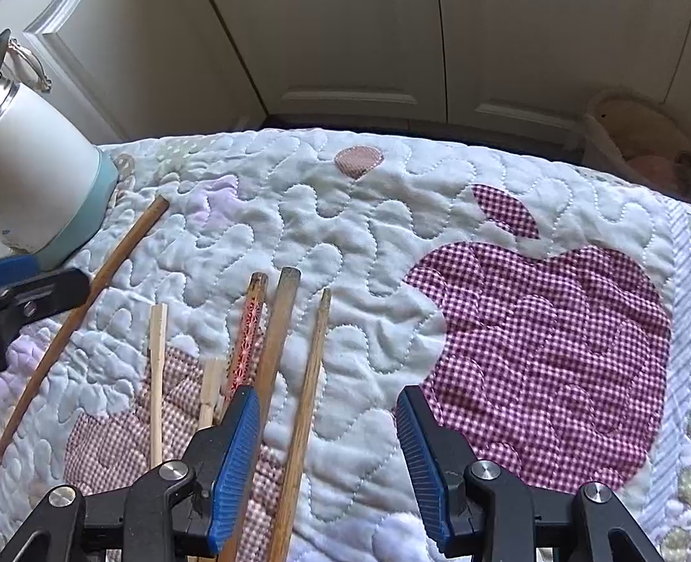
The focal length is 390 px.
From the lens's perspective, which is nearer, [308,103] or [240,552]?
[240,552]

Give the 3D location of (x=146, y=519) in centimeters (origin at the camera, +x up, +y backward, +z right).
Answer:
(-4.5, -5.6, -3.7)

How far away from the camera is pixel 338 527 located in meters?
0.126

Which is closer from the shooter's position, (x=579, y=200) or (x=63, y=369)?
(x=579, y=200)

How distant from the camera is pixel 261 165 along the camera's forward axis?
209 mm

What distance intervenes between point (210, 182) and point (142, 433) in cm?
14.5

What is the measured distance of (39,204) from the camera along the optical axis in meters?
0.188

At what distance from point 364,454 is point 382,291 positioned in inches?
2.68

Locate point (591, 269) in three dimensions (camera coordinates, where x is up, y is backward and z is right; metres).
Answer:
(0.006, -0.147, 0.110)

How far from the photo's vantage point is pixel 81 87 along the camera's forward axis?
430 mm

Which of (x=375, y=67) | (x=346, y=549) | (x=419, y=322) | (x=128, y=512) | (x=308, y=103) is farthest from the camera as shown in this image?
(x=308, y=103)

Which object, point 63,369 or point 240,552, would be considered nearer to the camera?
point 240,552

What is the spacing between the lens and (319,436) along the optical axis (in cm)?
14.5

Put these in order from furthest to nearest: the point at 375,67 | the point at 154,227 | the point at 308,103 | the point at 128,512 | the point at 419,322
the point at 308,103, the point at 375,67, the point at 154,227, the point at 419,322, the point at 128,512

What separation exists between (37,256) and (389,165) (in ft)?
0.802

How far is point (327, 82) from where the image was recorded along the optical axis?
2.601ft

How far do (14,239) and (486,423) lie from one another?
0.975 ft

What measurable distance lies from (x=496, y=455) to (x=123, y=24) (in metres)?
0.725

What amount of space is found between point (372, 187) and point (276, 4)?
2.227ft

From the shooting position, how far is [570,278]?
0.149 meters

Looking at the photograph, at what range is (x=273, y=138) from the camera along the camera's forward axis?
0.220 m

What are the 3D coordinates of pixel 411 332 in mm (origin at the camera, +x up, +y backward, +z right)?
(-21, -155, 27)

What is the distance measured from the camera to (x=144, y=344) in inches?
6.97
